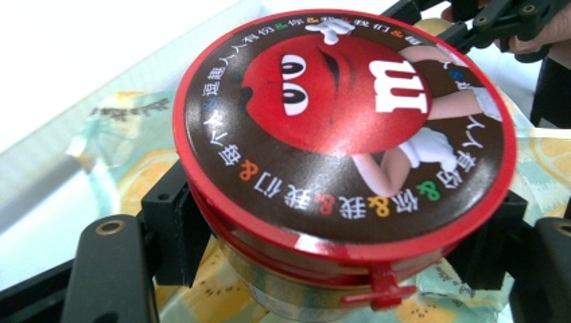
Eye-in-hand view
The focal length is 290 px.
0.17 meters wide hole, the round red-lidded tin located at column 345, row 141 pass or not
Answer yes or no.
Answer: yes
